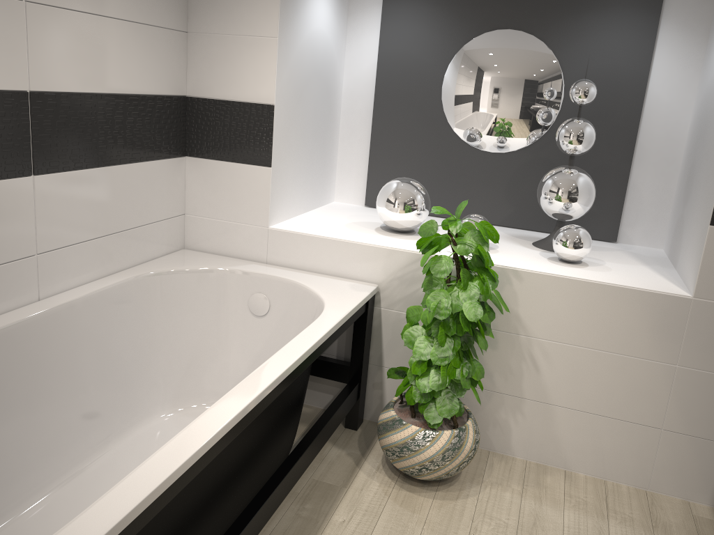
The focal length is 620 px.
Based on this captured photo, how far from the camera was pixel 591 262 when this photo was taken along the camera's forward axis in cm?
272

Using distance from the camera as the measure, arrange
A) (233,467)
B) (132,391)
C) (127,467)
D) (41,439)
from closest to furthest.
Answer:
(233,467) → (41,439) → (127,467) → (132,391)

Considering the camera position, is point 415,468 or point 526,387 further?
point 526,387

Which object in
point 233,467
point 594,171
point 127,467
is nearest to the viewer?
point 233,467

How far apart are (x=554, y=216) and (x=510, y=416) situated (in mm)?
933

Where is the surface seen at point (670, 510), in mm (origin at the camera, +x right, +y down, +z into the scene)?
(1234, 1040, 2434)

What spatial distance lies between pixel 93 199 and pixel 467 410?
5.60ft

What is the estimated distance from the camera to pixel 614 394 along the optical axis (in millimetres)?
2507

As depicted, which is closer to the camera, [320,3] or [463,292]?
[463,292]

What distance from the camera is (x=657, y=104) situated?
299 centimetres

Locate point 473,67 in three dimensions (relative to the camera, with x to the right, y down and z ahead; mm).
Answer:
(596, -925, 3172)

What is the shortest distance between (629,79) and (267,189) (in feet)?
5.96

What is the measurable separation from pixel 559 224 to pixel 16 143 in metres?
2.27

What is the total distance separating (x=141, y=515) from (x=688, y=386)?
2.07 metres

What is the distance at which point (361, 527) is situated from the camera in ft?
7.19

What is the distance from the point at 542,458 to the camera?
8.75 ft

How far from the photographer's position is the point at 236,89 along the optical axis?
277 cm

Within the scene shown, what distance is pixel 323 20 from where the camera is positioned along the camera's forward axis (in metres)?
3.08

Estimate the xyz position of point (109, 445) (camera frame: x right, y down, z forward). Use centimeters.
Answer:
(-98, 79, 245)

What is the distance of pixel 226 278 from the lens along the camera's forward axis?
9.14 feet

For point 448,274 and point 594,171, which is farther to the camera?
point 594,171

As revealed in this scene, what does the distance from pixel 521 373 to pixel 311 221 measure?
1218 millimetres

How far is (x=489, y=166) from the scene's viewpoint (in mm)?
3286
